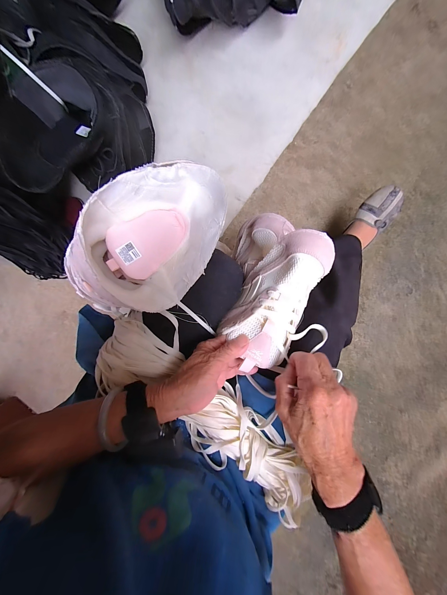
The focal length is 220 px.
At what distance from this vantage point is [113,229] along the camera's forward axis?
11.46 inches

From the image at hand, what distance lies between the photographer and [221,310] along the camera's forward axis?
0.322m

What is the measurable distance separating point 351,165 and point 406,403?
807 millimetres

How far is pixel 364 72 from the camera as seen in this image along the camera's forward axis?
64.8 centimetres

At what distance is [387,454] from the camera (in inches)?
30.04

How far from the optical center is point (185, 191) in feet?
0.948

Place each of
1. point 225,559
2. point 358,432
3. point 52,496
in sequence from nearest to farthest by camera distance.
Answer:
1. point 225,559
2. point 52,496
3. point 358,432

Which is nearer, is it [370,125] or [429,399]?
[370,125]

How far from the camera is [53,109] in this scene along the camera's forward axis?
0.422 m

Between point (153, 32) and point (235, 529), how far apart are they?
1.076 meters

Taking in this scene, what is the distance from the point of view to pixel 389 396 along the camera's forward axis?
73.5 cm

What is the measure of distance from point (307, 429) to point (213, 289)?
197 millimetres

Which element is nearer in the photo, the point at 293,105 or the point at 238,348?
the point at 238,348

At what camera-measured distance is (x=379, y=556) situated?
0.201 m

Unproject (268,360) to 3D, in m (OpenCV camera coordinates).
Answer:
(0.059, 0.082, 0.283)

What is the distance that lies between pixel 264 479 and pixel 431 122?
1.038 meters

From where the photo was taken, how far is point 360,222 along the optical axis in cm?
55.9

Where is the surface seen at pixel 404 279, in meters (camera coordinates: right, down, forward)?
(0.582, -0.058, 0.701)

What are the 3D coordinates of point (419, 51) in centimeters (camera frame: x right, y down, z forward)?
(58.6, -73.5, 65.1)

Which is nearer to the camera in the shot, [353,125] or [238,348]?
[238,348]

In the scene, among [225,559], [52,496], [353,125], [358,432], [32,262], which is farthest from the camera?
[358,432]

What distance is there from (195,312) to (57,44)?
0.608m

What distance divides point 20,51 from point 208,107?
1.432 feet
